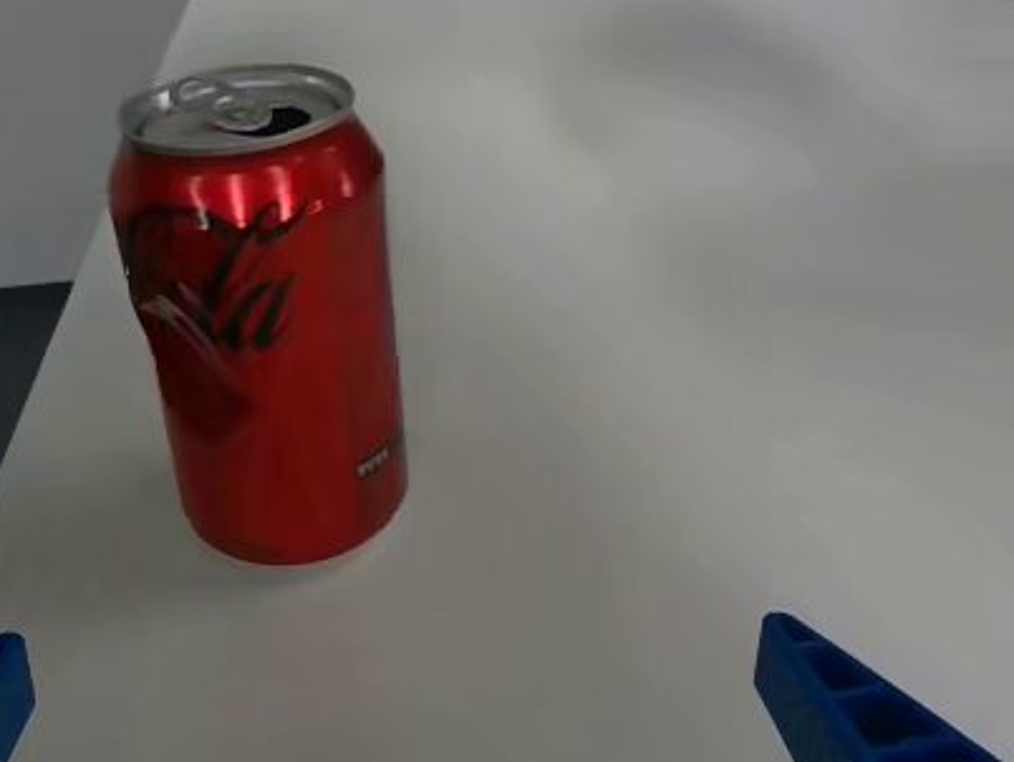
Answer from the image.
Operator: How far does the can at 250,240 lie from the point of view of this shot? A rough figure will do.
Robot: I'd say 0.21 metres.
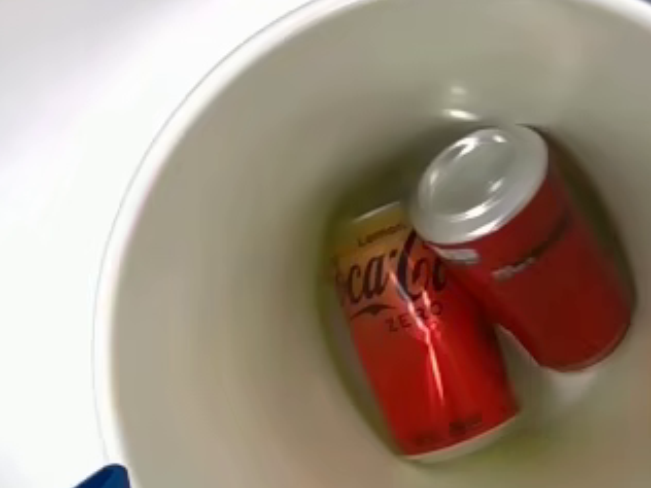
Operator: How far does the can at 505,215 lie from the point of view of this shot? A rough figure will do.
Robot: I'd say 0.34 metres.
